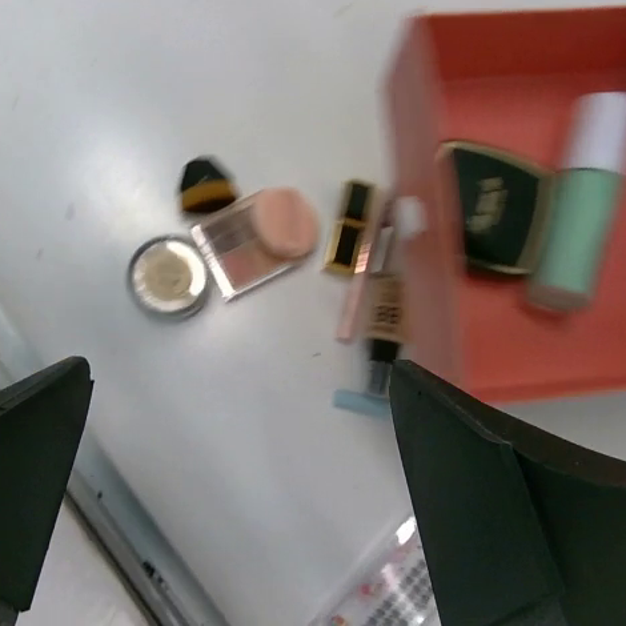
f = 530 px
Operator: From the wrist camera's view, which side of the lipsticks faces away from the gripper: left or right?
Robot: Right
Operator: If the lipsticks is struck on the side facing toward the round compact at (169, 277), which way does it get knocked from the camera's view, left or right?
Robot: Right
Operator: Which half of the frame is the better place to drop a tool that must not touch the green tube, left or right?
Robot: Left
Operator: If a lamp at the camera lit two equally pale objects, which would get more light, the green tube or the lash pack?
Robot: The green tube
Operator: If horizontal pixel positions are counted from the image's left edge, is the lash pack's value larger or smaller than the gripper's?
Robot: Larger
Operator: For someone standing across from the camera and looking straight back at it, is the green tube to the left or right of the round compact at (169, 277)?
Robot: Left
